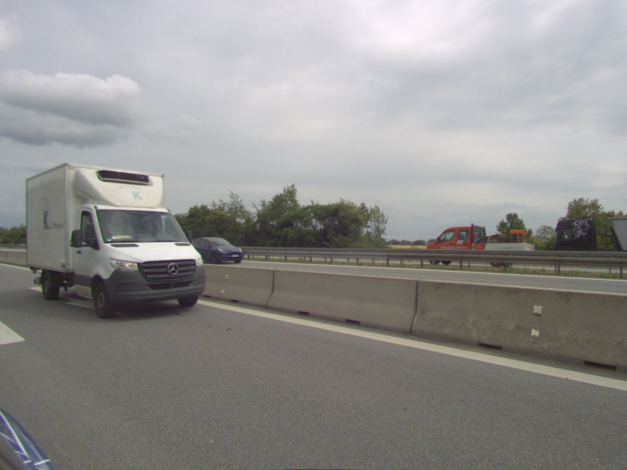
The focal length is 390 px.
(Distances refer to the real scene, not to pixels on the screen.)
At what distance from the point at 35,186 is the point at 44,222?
4.26 feet

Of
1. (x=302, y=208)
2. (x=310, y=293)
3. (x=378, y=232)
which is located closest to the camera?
(x=310, y=293)

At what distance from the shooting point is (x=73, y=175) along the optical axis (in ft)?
32.7

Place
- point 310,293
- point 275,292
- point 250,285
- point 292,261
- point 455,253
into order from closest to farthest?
point 310,293, point 275,292, point 250,285, point 455,253, point 292,261

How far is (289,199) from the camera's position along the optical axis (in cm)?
7189

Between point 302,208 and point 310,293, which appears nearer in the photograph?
point 310,293

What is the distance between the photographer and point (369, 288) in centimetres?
678

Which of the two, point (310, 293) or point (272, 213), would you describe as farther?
point (272, 213)

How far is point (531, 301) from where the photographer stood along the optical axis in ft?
16.4

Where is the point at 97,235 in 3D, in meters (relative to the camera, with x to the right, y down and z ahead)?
(-5.65, 0.03, 10.36)

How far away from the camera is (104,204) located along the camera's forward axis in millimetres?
9781

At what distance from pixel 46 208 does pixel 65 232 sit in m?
0.70

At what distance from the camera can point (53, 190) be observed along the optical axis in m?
9.52

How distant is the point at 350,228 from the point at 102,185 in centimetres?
4936

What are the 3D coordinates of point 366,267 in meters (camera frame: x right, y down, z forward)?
(2.80, 1.66, 20.43)

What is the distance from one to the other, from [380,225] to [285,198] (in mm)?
18611

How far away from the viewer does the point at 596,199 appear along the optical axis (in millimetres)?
59181

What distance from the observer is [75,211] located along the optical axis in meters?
9.29

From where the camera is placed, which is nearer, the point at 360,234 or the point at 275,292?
the point at 275,292

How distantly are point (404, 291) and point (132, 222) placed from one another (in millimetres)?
7965

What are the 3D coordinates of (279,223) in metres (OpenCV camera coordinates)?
(-5.49, -1.94, 65.07)

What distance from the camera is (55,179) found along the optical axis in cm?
953

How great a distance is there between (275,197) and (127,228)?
5981cm
